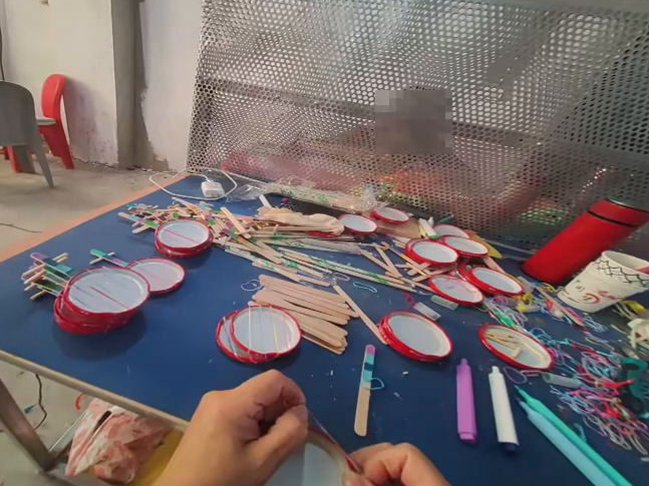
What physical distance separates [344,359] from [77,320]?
26.2cm

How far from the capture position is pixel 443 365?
38.9cm

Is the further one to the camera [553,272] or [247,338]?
[553,272]

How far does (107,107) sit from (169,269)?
8.025 ft

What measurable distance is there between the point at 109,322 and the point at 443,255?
514mm

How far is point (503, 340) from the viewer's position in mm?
458

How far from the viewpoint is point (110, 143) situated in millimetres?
2107

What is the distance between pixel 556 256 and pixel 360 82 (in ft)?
9.53

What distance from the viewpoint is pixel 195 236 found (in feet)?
1.32

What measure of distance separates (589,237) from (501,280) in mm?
173

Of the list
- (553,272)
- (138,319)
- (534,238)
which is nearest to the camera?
(138,319)

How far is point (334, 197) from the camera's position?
675 mm

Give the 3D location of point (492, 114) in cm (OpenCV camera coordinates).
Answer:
(93.4, -99.0, 202.9)

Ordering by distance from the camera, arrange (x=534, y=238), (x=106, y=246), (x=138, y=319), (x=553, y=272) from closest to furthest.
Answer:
(x=138, y=319) < (x=106, y=246) < (x=553, y=272) < (x=534, y=238)

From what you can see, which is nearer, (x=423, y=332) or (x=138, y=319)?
(x=138, y=319)

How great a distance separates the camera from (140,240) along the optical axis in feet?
1.35

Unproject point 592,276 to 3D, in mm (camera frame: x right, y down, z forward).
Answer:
(382, 62, 584)

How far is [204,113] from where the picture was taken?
1.998 ft

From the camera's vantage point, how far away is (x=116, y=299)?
26.5 cm

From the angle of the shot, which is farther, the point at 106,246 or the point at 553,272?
the point at 553,272

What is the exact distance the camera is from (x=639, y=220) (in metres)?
0.58

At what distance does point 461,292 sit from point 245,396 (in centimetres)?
40.5

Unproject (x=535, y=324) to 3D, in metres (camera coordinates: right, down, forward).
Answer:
(0.274, 0.143, 0.524)
